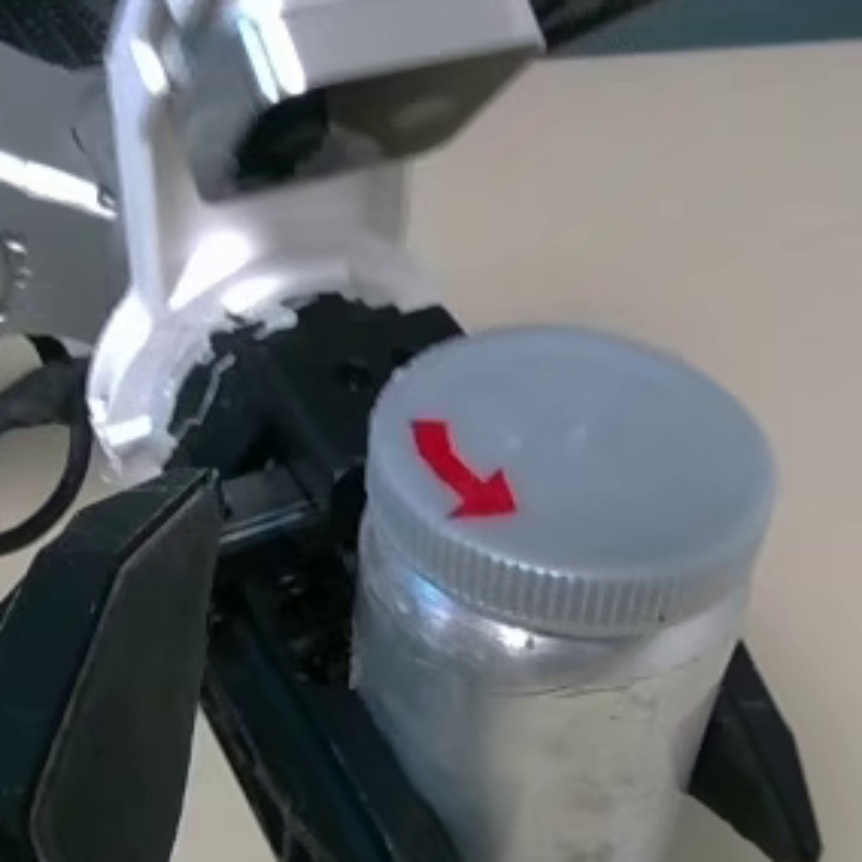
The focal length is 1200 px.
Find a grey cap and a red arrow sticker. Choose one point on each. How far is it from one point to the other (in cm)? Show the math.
Grey cap: at (566, 475), depth ≈ 14.7 cm
Red arrow sticker: at (478, 496), depth ≈ 14.3 cm
Gap across the image ≈ 1.1 cm
Depth gap = 14.7 − 14.3 = 0.4 cm
Total distance = √(gap across the image² + depth gap²) = √(1.1² + 0.4²) = 1.2 cm
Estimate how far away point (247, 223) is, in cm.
21.1
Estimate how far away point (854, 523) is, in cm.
39.0
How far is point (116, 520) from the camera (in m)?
0.11
